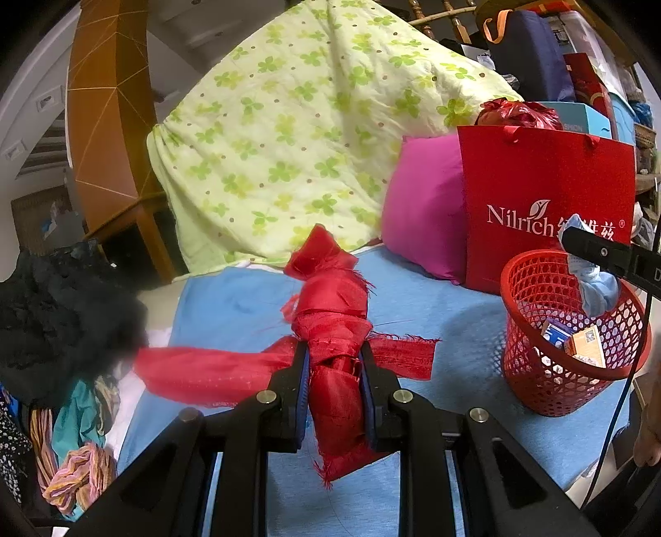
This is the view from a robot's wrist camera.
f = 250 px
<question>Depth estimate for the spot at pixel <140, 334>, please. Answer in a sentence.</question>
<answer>Its depth is about 25.0 inches.</answer>
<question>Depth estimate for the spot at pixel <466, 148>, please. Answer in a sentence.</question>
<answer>Its depth is about 13.2 inches.</answer>
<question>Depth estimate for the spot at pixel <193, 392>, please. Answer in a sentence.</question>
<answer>Its depth is about 3.9 inches.</answer>
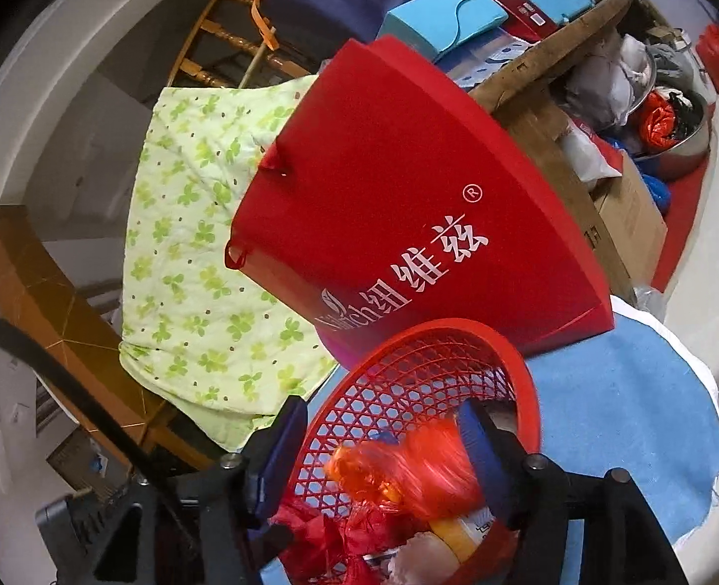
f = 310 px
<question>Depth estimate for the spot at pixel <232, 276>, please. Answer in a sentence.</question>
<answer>Its depth is about 44.2 inches.</answer>
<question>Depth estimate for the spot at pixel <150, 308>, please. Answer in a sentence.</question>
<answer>Its depth is about 44.5 inches.</answer>
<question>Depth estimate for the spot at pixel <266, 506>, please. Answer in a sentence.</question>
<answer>Its depth is about 2.6 inches.</answer>
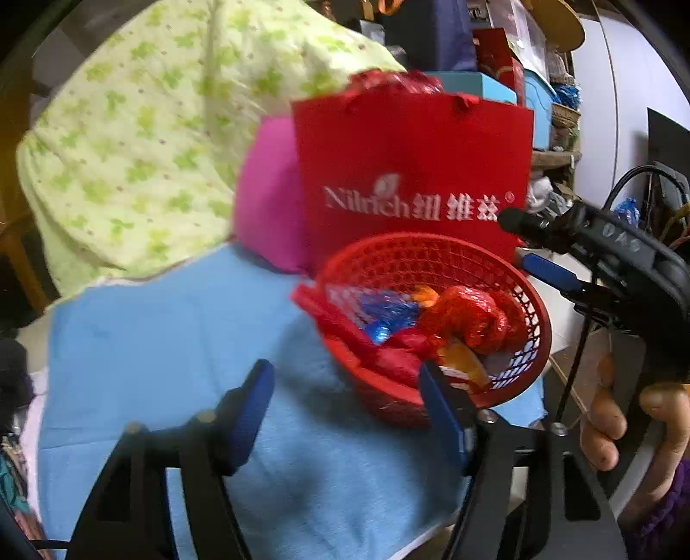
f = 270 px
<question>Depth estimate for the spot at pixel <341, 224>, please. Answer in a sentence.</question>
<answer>Its depth is about 15.8 inches.</answer>
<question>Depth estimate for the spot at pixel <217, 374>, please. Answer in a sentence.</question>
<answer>Its depth is about 13.8 inches.</answer>
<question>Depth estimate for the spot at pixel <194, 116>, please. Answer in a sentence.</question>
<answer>Its depth is about 28.1 inches.</answer>
